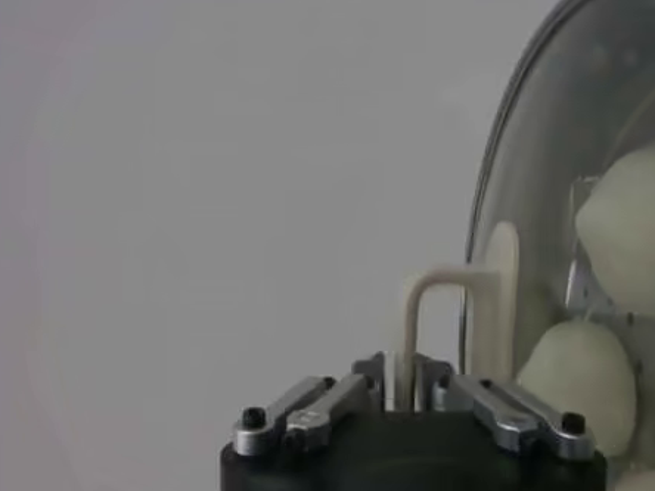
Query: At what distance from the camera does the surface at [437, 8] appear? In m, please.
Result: The surface at [437, 8] sits 0.491 metres from the camera.
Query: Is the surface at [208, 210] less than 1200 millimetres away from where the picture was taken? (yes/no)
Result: Yes
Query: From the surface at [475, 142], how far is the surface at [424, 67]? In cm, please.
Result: distance from the surface at [475, 142] to the surface at [424, 67] is roughly 9.4 centimetres
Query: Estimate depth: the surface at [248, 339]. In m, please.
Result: In camera coordinates, the surface at [248, 339] has a depth of 0.520 metres.
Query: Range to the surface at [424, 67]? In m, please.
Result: Relative to the camera, the surface at [424, 67] sits at a depth of 0.493 metres.
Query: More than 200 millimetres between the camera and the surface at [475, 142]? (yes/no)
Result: Yes
